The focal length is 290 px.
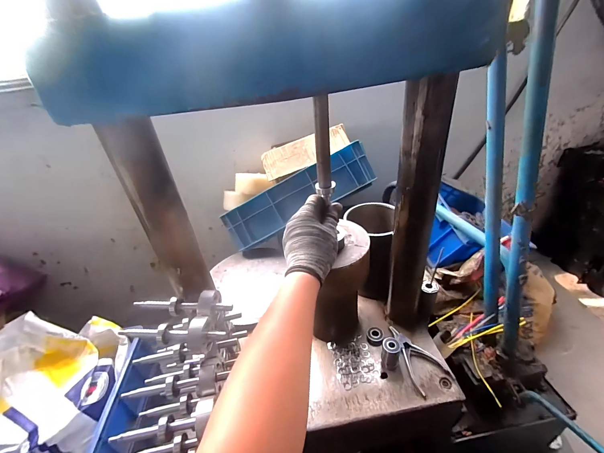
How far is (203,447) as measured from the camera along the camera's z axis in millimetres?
224

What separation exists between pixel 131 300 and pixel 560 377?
154.6 cm

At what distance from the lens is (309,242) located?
1.379 feet

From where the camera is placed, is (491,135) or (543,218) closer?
(491,135)

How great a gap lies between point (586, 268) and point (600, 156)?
0.444 metres

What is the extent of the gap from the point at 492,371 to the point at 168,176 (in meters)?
0.712

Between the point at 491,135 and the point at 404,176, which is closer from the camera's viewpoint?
the point at 404,176

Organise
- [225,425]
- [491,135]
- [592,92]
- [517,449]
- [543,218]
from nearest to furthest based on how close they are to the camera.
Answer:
[225,425] → [491,135] → [517,449] → [592,92] → [543,218]

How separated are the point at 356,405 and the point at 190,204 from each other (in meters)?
0.845

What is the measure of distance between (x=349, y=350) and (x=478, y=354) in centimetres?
29.2

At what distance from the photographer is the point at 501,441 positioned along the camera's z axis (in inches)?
27.93

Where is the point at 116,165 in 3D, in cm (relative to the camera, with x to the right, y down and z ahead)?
(-23.4, -7.7, 36.3)

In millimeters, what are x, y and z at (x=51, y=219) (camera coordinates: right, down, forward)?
(-879, -25, 1010)

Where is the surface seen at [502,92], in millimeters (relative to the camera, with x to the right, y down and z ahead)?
(323, -215, 462)

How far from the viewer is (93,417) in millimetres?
710

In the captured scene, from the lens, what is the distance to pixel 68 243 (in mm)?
1063

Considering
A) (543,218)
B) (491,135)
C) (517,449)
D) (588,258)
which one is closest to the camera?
(491,135)

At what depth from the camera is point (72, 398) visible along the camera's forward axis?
729 millimetres

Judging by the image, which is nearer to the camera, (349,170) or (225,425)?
(225,425)

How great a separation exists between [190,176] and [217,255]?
0.330 m

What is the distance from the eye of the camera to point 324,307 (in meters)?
0.559

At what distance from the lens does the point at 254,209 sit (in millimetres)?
788

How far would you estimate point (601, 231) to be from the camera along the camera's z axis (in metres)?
1.082
